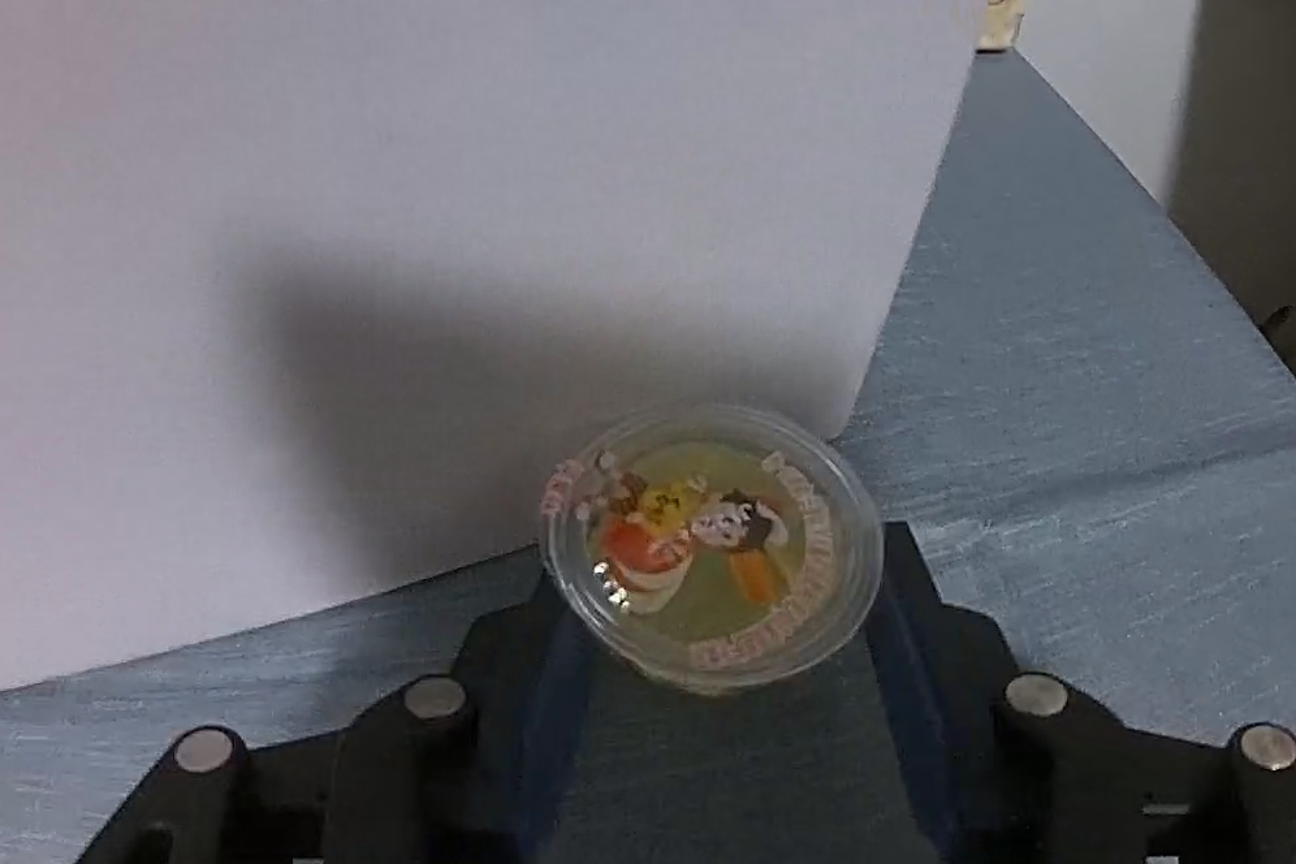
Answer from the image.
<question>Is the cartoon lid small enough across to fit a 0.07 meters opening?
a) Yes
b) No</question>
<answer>a</answer>
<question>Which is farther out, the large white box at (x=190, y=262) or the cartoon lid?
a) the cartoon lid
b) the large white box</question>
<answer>a</answer>
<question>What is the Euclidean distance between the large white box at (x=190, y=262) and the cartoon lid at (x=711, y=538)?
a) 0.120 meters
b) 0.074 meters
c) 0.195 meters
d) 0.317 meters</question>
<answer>b</answer>
